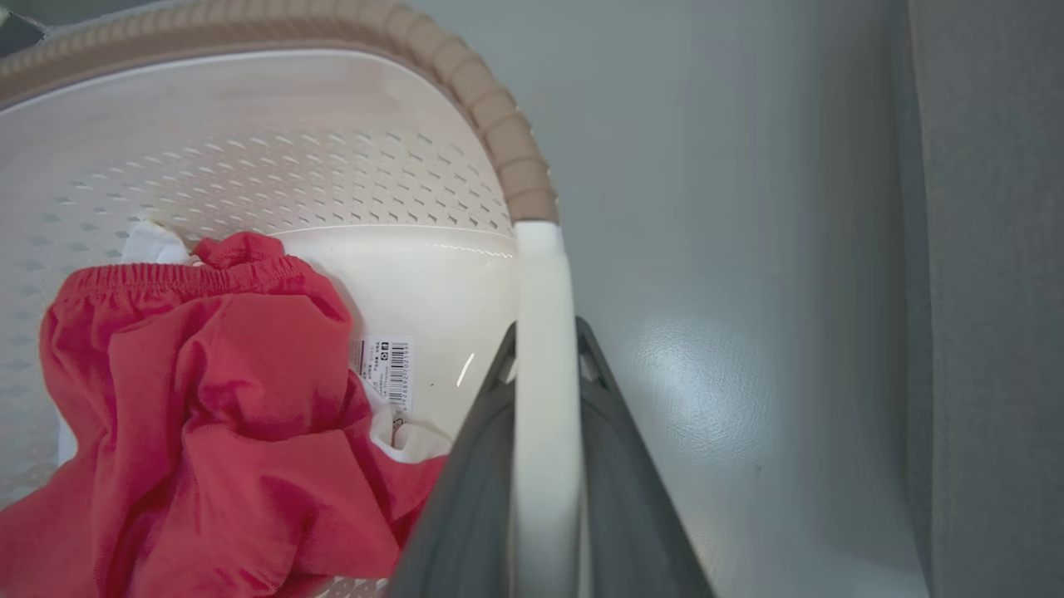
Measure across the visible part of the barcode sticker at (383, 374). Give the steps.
Actual size ≈ 2.9 cm
Opposite edges: (359, 374), (411, 374)
Size in pixels = 411 − 359 = 52 px
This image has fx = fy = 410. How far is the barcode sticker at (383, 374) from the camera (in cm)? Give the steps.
Depth = focal length × actual size / size in pixels = 410 × 2.9 / 52 = 22.9 cm
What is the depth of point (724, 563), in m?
0.195
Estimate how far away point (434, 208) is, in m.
0.204
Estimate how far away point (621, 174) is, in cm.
22.3
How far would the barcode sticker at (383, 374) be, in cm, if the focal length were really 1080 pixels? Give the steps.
Depth = focal length × actual size / size in pixels = 1080 × 2.9 / 52 = 60.2 cm
